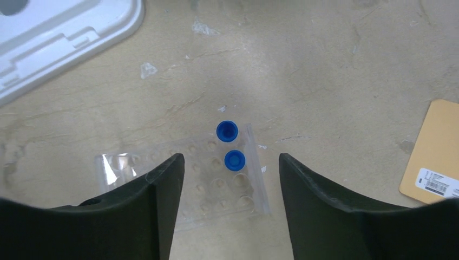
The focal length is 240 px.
Question: With respect to the tan spiral notebook, does a rightward slide of the gripper in the camera image move it away from it or toward it?
(A) toward it (B) away from it
Answer: A

Question: Measuring sideways from the tan spiral notebook, which edge of the frame, left or right, could a ruler reach only in the longest distance?
(A) left (B) right
Answer: A

Question: Would you agree or disagree that, from the camera's view, the white lid is not on the gripper's left?
(A) agree (B) disagree
Answer: B

